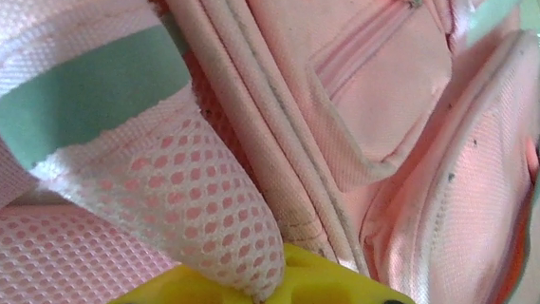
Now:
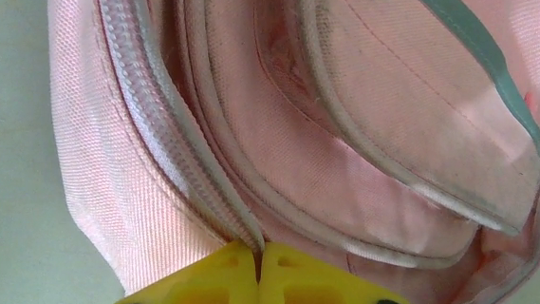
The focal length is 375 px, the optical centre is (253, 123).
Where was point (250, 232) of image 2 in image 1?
moved
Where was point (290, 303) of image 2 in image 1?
on the gripper
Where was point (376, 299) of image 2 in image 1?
on the gripper
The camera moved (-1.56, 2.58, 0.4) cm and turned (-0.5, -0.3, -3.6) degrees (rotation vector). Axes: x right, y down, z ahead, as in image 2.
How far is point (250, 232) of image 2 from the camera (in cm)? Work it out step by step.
In image 1: it moved, so can't triangulate
Estimated depth: about 8.7 cm
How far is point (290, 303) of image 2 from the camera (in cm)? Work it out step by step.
In image 1: it moves with the camera, so can't triangulate
Estimated depth: about 7.0 cm
